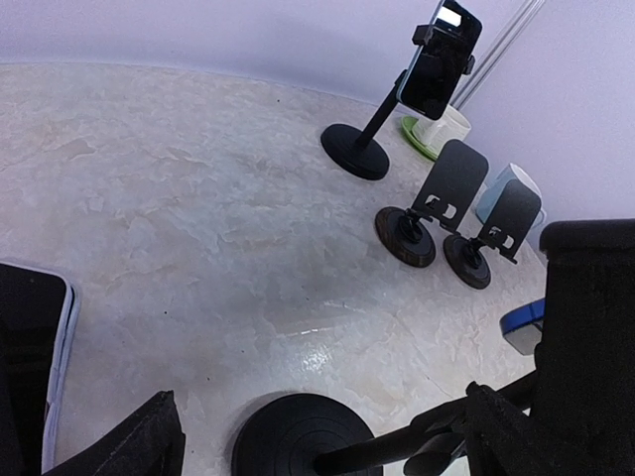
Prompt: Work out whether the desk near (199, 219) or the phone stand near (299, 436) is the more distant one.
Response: The desk.

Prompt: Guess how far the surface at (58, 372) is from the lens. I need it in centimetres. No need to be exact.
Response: 16 cm.

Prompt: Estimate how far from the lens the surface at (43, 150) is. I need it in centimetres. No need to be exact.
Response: 26 cm.

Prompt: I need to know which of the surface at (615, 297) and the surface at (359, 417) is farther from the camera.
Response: The surface at (359, 417).

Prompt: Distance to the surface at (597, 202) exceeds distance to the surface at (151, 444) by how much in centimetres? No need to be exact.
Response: 51 cm.

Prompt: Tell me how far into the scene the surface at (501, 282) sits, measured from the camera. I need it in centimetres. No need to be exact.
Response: 50 cm.

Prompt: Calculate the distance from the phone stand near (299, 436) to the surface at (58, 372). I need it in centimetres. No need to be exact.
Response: 16 cm.

